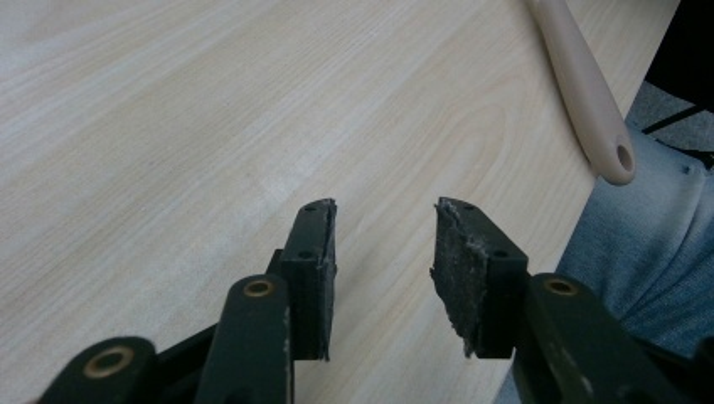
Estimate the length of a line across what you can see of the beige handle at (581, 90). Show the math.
Actual span: about 2.4 cm
Endpoints: (565, 97), (604, 82)
Span in pixels = sqrt((604 - 565)^2 + (97 - 82)^2) = 42 px
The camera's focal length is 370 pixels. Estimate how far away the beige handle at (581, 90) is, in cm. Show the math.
Depth = focal length * actual span / span in pixels = 370 * 2.4 / 42 = 21.1 cm
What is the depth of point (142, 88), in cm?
15.8
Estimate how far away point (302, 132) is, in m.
0.17
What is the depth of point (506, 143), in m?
0.19
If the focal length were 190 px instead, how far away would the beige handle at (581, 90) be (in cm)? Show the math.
Depth = focal length * actual span / span in pixels = 190 * 2.4 / 42 = 10.9 cm
